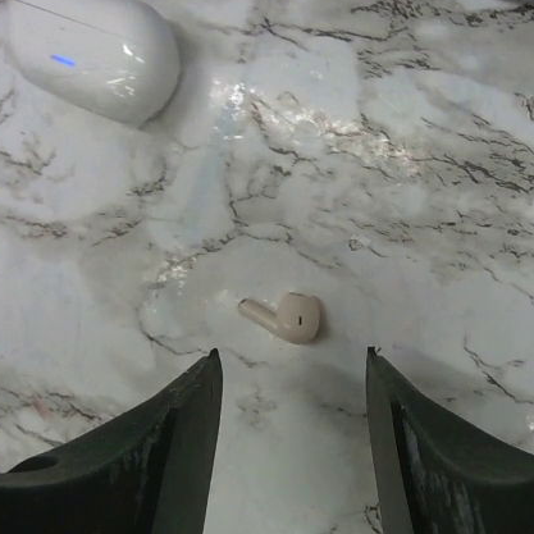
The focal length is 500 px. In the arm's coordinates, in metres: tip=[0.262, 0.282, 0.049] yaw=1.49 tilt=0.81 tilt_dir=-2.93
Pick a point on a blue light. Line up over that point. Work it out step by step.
Blue light: at (63, 60)
Spot straight below the gripper: (325, 346)
Error right in the image: about -0.084 m
Error up in the image: about 0.101 m
Image right, in the arm's axes = (cos(yaw), sin(yaw)) = (cos(1.49), sin(1.49)) = (0.081, 0.997)
Image up, in the arm's axes = (-sin(yaw), cos(yaw)) = (-0.997, 0.081)
Move = error right * image right + error up * image up = -0.084 * (0.081, 0.997) + 0.101 * (-0.997, 0.081) = (-0.108, -0.076) m
Target = tip + move = (0.262, 0.282) + (-0.108, -0.076) = (0.154, 0.206) m
Distance to move = sqrt((-0.108)^2 + (-0.076)^2) = 0.132 m
Lined up before the move (within 0.02 m)? 0.132 >= 0.02, so no
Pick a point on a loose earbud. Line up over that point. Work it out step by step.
Loose earbud: at (283, 316)
Spot straight below the gripper: (325, 346)
Error right in the image: about -0.014 m
Error up in the image: about 0.011 m
Image right, in the arm's axes = (cos(yaw), sin(yaw)) = (cos(1.49), sin(1.49)) = (0.081, 0.997)
Image up, in the arm's axes = (-sin(yaw), cos(yaw)) = (-0.997, 0.081)
Move = error right * image right + error up * image up = -0.014 * (0.081, 0.997) + 0.011 * (-0.997, 0.081) = (-0.012, -0.013) m
Target = tip + move = (0.262, 0.282) + (-0.012, -0.013) = (0.250, 0.269) m
Distance to move = sqrt((-0.012)^2 + (-0.013)^2) = 0.018 m
Lined up before the move (within 0.02 m)? 0.018 < 0.02, so yes
